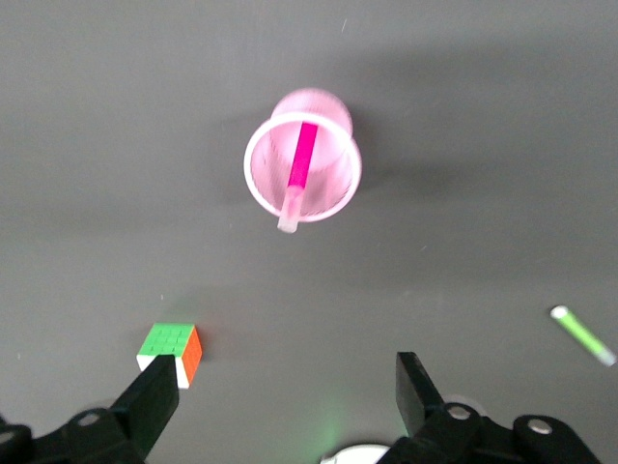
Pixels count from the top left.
Input: Quick one: how much further out is point (204, 146) than point (447, 412) (mm)? Answer in JSON.
Output: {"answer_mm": 279}
Input: Tell me how far it is between point (167, 22) and the cup at (341, 188). Report lengths in mm. Answer in JSON.
Output: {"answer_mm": 213}
Input: farther from camera: point (265, 421) or the cup at (341, 188)? Answer in JSON.
Output: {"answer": "point (265, 421)"}
Input: Camera-to-point (167, 22) range (mm)? Answer in JSON.
Output: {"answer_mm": 327}
Input: Estimate the camera's range to point (359, 409). Report lengths in mm. Answer in JSON.
Output: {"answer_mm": 603}
